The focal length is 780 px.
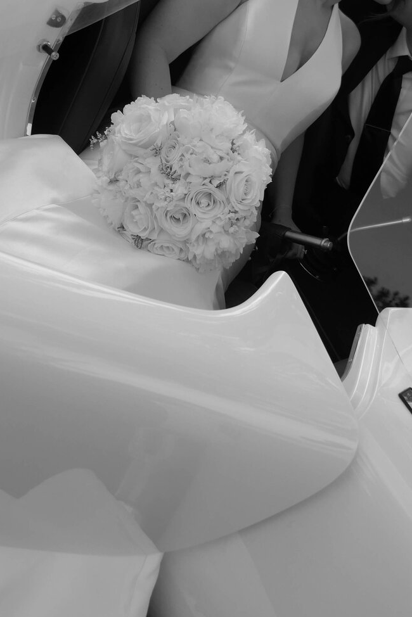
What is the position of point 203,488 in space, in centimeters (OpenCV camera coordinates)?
(0, 23, 105)

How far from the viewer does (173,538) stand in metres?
1.13

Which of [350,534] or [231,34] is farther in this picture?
[231,34]

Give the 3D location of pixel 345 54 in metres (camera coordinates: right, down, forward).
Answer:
(0.35, -0.63, 1.89)

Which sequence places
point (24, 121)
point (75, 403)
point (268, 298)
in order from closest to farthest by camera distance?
point (75, 403) → point (268, 298) → point (24, 121)

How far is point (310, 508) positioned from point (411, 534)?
0.13m

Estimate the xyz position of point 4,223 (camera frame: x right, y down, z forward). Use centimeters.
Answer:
(-31, -13, 122)

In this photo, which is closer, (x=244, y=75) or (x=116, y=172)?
(x=116, y=172)

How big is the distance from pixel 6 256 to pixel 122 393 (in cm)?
21

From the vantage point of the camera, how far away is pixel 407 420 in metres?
1.08

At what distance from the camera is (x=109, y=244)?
49.9 inches

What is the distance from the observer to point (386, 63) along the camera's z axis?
1923mm

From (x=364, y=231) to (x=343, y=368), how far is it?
235 millimetres

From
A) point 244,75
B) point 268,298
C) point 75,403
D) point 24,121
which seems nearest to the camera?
point 75,403

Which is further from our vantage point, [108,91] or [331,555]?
[108,91]

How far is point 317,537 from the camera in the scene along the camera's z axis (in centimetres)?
106

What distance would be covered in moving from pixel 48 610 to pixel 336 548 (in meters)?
0.40

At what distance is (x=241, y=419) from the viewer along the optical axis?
3.31 feet

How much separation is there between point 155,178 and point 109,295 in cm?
32

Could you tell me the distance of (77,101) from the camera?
1.54 m

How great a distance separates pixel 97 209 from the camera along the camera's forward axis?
1306 mm

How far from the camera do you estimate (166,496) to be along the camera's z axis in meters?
1.06

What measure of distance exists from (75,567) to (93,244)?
478 mm
